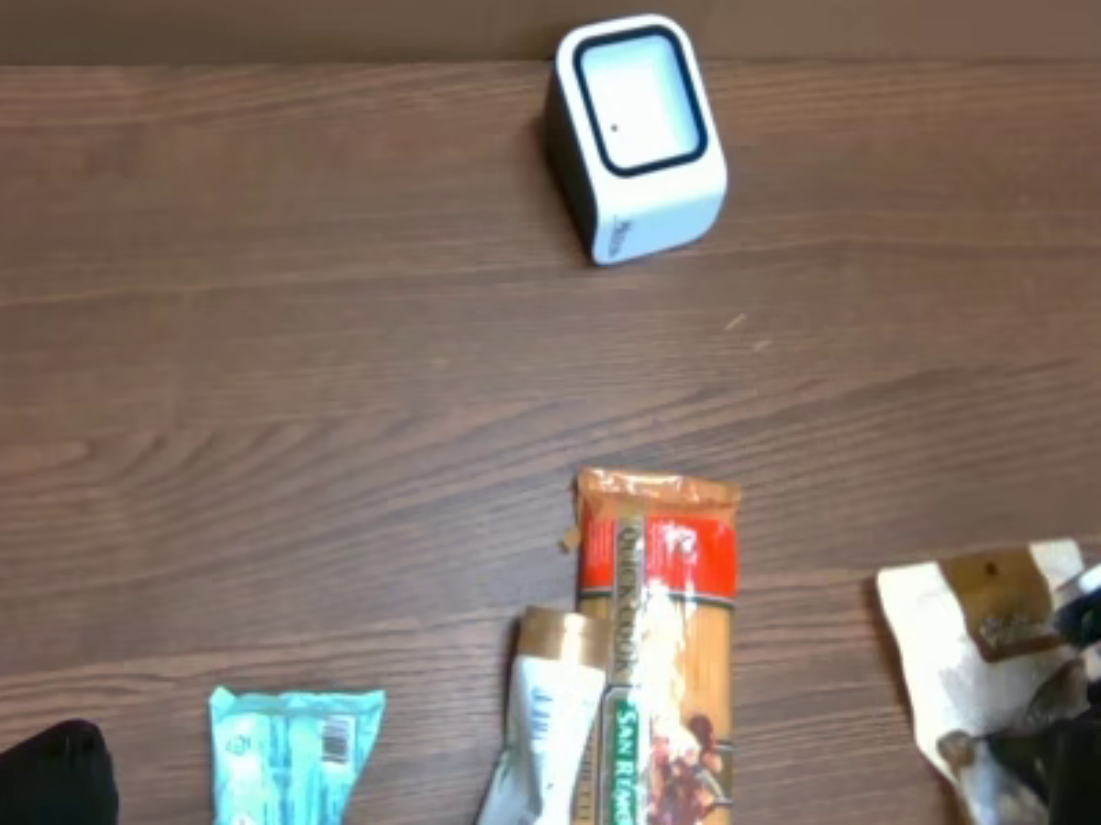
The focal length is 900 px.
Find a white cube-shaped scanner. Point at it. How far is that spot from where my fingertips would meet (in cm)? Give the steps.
Where the fingertips would meet: at (558, 773), depth ≈ 9.5 cm
White cube-shaped scanner: at (634, 149), depth ≈ 53.1 cm
Forward = object depth - fingertip depth = 53.1 - 9.5 = 43.6 cm
Right of the fingertips ≈ 4.0 cm
Down from the fingertips ≈ -21.7 cm
Distance = √(forward² + right² + down²) = √(43.6² + 4.0² + (-21.7)²) = 48.9 cm
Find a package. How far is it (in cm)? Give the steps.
Location: (653, 518)
Edge pixels: (601, 709), (730, 712)
Apparent size = √((730 - 601)² + (712 - 709)²) = 129 px
Real size ≈ 7.2 cm
Distance = focal length × real size / apparent size = 900 × 7.2 / 129 = 50.2 cm
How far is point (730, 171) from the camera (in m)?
0.624
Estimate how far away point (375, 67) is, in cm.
60.1
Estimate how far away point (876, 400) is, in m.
0.587
